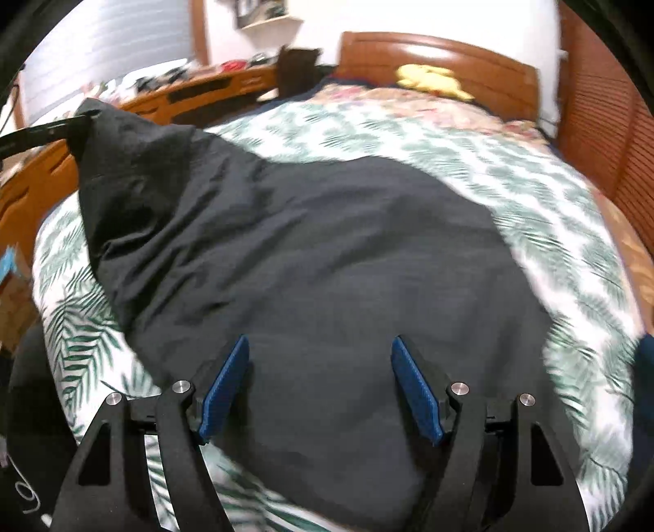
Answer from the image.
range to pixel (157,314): 16.5cm
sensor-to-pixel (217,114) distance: 127.7cm
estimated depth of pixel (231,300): 17.2cm
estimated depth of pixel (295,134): 56.8cm
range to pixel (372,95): 115.3cm
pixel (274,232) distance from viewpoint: 21.1cm
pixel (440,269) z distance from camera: 18.5cm
